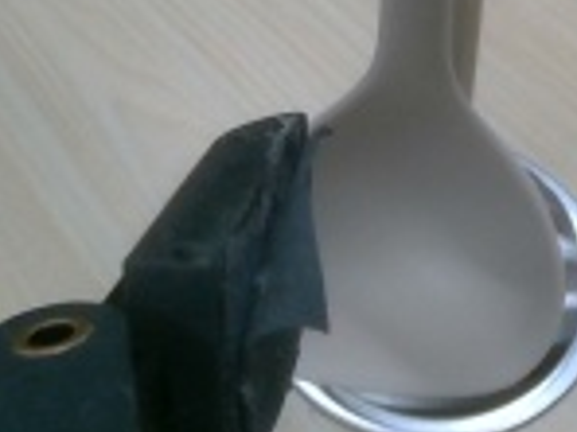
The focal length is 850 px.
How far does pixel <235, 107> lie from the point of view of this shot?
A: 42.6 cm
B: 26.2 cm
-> A
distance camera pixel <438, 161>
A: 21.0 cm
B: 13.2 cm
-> A
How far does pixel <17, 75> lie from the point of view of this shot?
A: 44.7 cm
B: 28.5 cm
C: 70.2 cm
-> A
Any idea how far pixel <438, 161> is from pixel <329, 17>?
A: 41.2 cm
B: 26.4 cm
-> B
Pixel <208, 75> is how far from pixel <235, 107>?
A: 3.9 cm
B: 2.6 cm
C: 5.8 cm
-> B
